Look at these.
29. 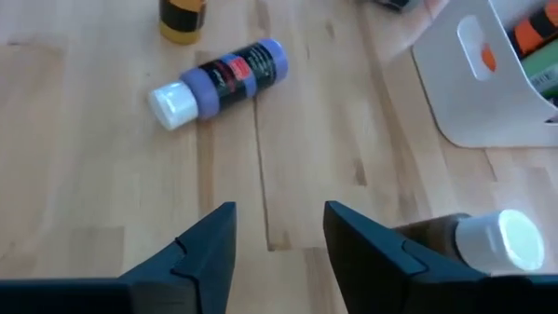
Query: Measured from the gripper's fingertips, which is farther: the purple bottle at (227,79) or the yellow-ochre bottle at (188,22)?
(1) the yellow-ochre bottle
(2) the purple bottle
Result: (1)
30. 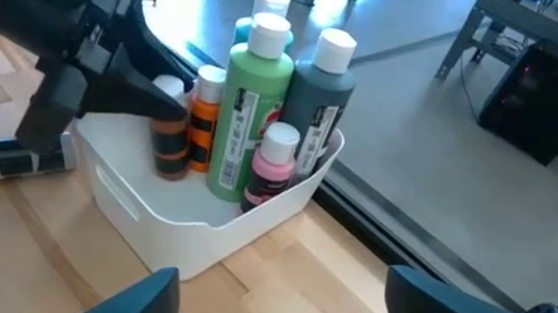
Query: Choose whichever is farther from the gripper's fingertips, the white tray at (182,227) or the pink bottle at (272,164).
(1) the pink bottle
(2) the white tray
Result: (1)
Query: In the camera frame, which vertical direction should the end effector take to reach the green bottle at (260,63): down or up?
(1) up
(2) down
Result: (1)
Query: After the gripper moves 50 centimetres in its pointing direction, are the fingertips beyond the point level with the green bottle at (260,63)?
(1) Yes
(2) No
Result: (1)
